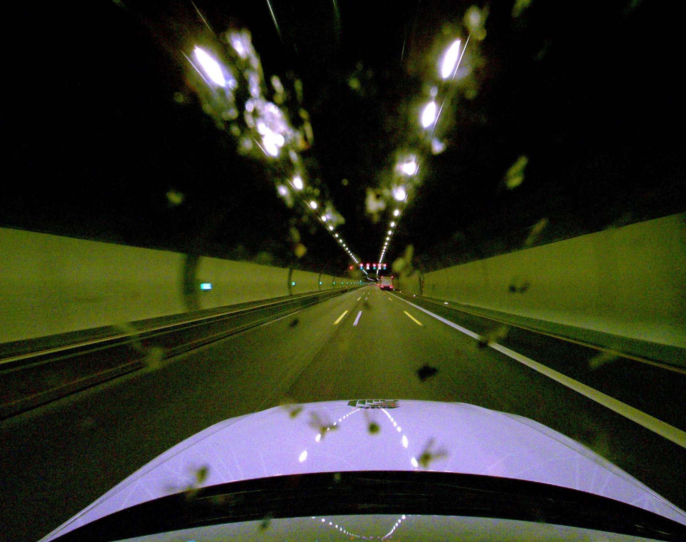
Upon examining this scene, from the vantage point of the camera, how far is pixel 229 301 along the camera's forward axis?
21412mm

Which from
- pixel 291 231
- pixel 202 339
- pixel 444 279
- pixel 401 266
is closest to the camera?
pixel 202 339

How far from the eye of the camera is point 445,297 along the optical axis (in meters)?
28.7

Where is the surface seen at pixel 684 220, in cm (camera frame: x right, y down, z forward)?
(751, -110, 625)

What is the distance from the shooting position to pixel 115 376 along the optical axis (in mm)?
5619

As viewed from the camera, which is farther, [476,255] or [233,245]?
[233,245]

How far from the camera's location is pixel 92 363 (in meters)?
5.17

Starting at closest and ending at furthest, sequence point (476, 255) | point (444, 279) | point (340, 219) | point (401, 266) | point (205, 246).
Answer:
point (205, 246) → point (476, 255) → point (444, 279) → point (340, 219) → point (401, 266)

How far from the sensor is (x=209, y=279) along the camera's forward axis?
63.8 ft

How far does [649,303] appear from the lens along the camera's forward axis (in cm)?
722

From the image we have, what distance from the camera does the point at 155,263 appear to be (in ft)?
48.4

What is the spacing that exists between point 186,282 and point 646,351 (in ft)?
59.8

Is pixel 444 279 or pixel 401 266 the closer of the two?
pixel 444 279

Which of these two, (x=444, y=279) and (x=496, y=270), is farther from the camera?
(x=444, y=279)

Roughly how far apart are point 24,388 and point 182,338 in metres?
3.27

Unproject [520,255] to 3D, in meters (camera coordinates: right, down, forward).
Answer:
(8.29, -0.71, 13.89)

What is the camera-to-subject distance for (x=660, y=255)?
6949 millimetres

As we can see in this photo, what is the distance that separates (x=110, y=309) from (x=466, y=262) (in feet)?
66.3

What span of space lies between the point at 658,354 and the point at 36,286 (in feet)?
52.0

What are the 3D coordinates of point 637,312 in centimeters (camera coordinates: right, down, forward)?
(774, 108, 752)

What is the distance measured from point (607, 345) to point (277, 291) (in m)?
28.4

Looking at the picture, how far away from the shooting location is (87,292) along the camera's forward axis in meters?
11.4

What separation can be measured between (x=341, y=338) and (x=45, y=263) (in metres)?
9.14
